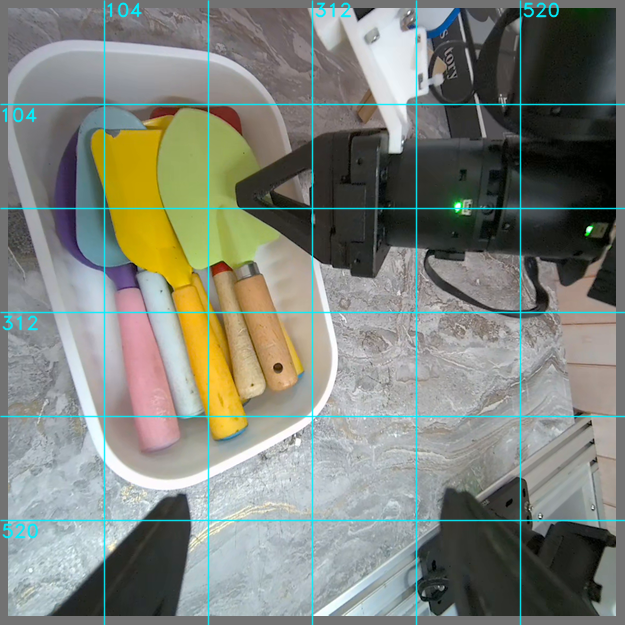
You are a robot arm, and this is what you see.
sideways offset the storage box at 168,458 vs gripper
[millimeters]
91 mm to the left

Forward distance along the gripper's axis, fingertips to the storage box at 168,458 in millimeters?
96 mm

